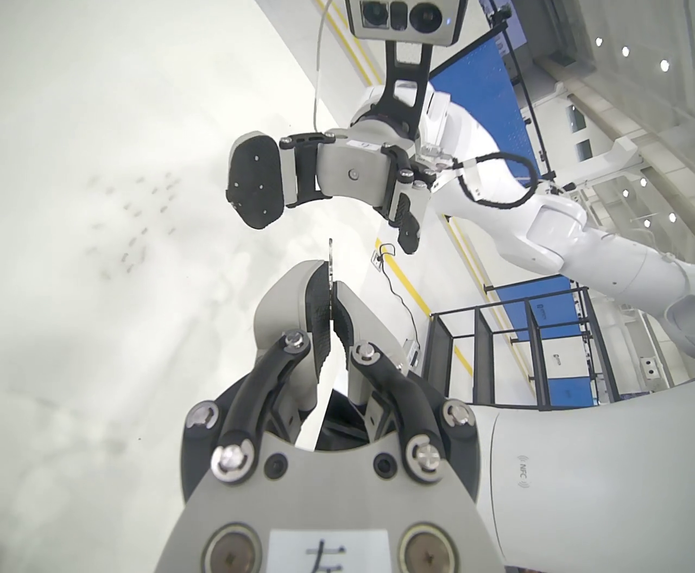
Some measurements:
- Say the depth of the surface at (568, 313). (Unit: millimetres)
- 3496 millimetres
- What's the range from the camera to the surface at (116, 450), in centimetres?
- 18.4 centimetres
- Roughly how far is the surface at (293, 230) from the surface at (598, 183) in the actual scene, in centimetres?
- 557.8 centimetres
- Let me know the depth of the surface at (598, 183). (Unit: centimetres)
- 377.9 centimetres
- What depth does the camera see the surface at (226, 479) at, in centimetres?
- 5.4 centimetres
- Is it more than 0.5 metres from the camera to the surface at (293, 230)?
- no
